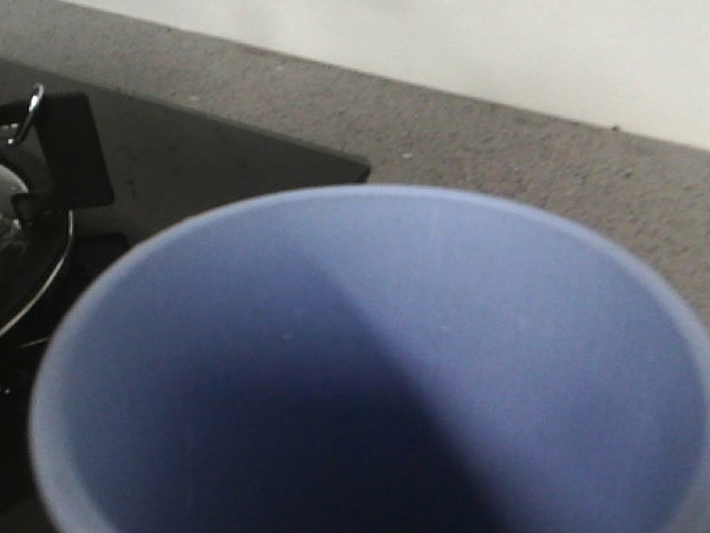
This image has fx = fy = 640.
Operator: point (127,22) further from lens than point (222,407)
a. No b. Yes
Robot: b
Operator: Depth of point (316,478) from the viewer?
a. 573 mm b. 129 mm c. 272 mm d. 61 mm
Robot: b
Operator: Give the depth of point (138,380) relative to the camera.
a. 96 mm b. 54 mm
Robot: a
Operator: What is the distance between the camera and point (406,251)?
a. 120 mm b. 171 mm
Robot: a
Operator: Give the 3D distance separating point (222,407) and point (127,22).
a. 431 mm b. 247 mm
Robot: a
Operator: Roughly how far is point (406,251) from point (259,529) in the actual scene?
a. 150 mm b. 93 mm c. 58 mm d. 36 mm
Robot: c
